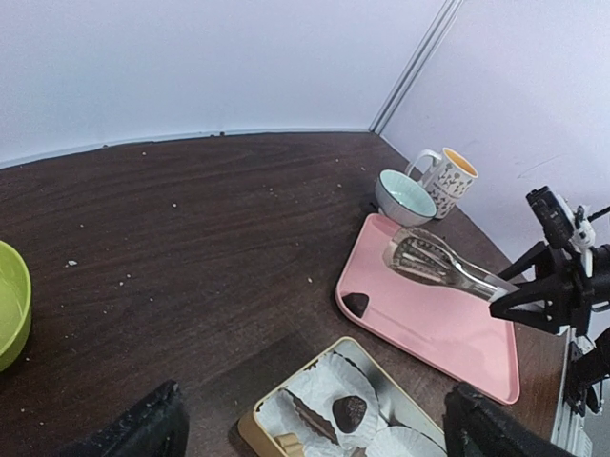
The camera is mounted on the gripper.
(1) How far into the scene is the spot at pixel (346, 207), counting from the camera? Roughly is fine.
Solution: 50cm.
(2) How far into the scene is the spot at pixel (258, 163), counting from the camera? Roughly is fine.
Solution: 48cm.
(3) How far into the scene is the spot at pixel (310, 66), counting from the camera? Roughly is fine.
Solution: 55cm.
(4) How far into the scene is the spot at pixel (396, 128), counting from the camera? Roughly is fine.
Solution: 84cm.
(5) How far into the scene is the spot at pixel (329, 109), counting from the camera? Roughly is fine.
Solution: 68cm.
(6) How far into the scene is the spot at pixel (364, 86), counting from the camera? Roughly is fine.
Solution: 70cm.
